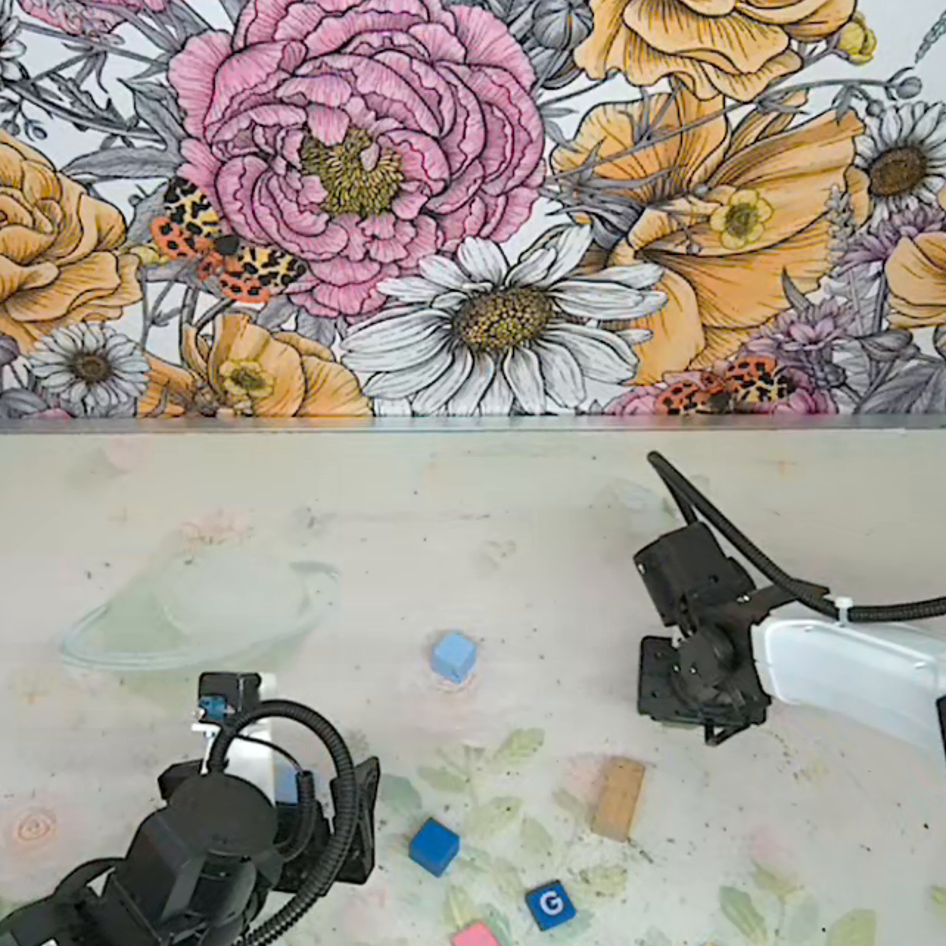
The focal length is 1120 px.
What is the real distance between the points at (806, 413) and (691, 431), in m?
0.14
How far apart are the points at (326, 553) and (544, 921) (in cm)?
42.5
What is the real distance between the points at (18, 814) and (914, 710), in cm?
71.4
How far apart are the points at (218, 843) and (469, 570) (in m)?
0.59
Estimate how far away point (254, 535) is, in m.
1.14
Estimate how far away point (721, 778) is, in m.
0.97
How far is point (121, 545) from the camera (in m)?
1.14
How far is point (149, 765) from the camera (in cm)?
97.7
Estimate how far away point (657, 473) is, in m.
0.80
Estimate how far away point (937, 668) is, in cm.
58.4
